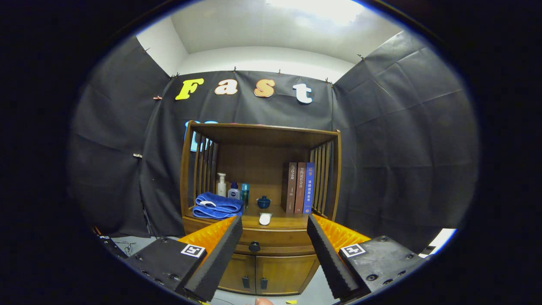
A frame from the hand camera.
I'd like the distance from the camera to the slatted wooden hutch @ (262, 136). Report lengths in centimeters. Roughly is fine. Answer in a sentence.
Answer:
The slatted wooden hutch @ (262, 136) has a depth from the camera of 57 centimeters.
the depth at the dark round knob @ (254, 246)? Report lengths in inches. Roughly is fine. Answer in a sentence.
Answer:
The distance between the lens and the dark round knob @ (254, 246) is 13 inches.
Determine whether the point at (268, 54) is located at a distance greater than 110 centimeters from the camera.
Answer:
yep
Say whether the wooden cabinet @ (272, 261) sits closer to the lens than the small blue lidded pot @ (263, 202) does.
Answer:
yep
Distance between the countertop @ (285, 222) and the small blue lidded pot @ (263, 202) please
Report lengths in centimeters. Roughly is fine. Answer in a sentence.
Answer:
A straight line from the countertop @ (285, 222) to the small blue lidded pot @ (263, 202) would be 20 centimeters long.
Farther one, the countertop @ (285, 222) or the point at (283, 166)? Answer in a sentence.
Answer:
As for the countertop @ (285, 222) and the point at (283, 166), the farther away is the point at (283, 166).
